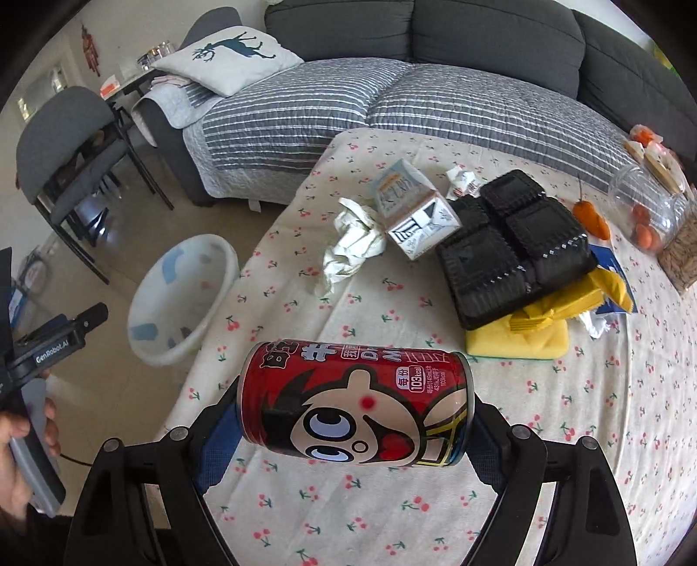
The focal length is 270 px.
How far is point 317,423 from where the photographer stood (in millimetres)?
85

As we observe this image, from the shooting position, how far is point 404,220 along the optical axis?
17.4 centimetres

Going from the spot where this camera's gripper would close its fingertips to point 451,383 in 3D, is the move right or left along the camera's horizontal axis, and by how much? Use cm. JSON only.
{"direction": "right", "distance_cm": 3.5}

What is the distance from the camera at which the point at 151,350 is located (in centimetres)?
27.7

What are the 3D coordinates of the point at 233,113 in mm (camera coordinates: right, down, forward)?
(-276, -454, 466)

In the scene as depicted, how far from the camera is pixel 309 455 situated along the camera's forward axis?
3.55 inches

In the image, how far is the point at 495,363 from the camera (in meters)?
0.18

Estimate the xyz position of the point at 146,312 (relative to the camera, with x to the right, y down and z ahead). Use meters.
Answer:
(-0.296, 0.009, 0.308)

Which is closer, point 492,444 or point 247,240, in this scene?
point 492,444

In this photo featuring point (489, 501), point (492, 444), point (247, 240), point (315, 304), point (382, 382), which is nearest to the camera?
point (492, 444)

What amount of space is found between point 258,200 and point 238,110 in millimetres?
269

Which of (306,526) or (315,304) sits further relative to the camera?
(315,304)

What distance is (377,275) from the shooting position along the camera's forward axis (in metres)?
0.23

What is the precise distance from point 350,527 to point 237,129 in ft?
2.34

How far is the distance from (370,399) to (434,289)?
15.8 cm

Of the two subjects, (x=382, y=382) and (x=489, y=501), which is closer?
(x=382, y=382)

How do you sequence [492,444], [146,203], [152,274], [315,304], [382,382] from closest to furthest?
[492,444] → [382,382] → [315,304] → [152,274] → [146,203]

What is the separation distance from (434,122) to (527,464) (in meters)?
0.47

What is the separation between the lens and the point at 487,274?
0.15m

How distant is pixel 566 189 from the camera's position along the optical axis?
26.9 centimetres

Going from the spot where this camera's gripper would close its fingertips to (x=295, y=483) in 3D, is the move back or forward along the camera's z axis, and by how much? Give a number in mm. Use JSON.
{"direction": "forward", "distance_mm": 27}

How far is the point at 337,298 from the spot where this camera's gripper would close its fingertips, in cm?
10.8

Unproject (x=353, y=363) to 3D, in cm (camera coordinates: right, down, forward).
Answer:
(0.1, 2.0, 9.4)

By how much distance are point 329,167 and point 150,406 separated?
0.69 m

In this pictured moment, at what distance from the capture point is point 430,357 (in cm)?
9.8

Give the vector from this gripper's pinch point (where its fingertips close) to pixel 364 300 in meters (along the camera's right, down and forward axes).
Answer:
(0.011, -0.041, 0.096)

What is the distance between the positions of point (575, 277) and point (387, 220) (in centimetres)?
13.9
